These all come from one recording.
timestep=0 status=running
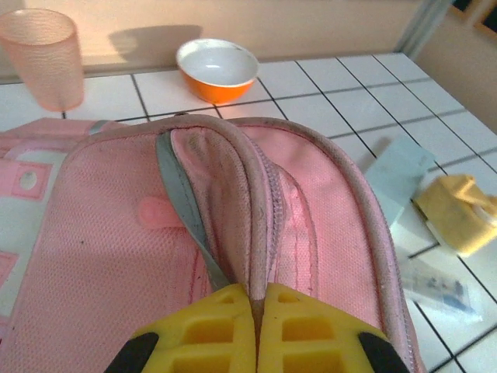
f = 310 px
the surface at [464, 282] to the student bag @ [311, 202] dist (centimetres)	32.9
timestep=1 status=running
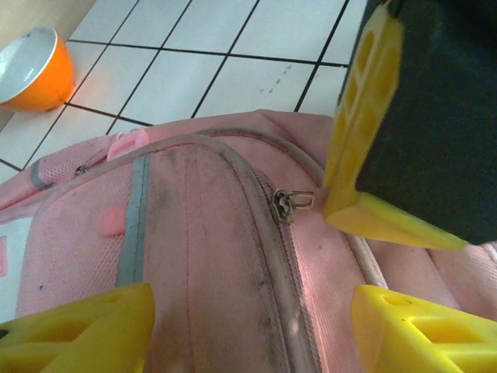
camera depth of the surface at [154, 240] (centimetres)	12.1
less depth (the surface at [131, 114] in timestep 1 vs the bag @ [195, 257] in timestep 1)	bag @ [195, 257] in timestep 1
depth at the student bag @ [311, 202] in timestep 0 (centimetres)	11.3
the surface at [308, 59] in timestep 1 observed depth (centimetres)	28.0
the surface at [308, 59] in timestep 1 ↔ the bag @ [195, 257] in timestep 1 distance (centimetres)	23.4
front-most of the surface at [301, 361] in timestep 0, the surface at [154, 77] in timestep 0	surface at [301, 361] in timestep 0
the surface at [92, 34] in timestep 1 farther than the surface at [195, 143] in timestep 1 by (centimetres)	31.0
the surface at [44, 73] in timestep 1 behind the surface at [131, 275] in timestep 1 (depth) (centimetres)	21.8
